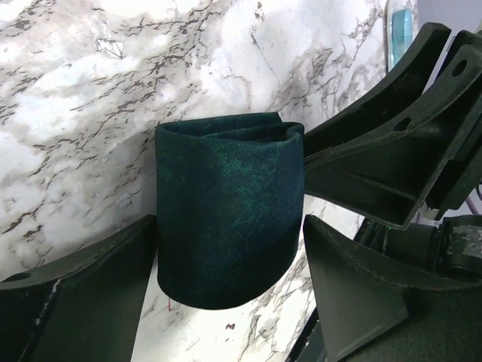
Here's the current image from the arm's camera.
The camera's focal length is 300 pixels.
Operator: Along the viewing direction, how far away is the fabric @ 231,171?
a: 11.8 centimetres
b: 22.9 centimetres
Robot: a
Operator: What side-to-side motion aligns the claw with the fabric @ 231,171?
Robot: right: 0.2 centimetres
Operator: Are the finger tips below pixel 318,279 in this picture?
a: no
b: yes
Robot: a
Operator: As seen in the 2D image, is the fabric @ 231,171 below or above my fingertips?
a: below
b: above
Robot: b
